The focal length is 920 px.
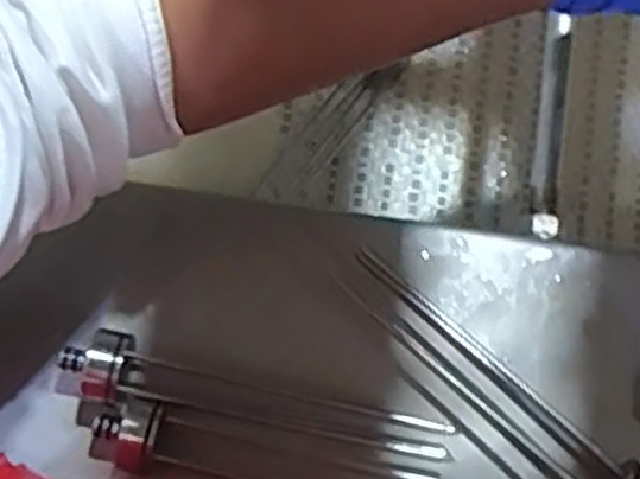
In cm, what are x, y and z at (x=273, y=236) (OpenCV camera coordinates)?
(-2.5, -0.2, 49.1)

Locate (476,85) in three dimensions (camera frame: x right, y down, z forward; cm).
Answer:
(11.3, -11.1, 67.4)

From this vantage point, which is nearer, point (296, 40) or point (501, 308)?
point (296, 40)

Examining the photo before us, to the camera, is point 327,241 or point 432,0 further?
point 327,241

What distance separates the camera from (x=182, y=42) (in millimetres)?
346

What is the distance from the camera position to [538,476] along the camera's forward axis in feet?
1.48

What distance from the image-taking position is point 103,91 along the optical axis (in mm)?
337

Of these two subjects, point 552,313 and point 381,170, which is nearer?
point 552,313

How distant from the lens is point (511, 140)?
0.67 metres

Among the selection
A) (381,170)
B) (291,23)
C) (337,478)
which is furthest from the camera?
(381,170)

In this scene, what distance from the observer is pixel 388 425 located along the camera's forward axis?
1.497 ft

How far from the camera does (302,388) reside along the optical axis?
0.47 m

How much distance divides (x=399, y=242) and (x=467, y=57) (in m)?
0.24

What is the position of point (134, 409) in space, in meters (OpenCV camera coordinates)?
(-0.089, 0.082, 0.437)

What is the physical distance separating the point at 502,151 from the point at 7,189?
423 mm

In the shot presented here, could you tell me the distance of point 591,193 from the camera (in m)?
0.65

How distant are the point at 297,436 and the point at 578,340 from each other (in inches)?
5.97

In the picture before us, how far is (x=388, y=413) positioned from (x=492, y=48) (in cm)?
32.5

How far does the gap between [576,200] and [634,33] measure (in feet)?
0.44

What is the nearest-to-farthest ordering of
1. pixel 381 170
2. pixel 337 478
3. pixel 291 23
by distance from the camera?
1. pixel 291 23
2. pixel 337 478
3. pixel 381 170

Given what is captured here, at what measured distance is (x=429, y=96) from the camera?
67.3cm

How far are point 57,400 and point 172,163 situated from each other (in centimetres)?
17.5

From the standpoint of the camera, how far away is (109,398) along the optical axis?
443mm
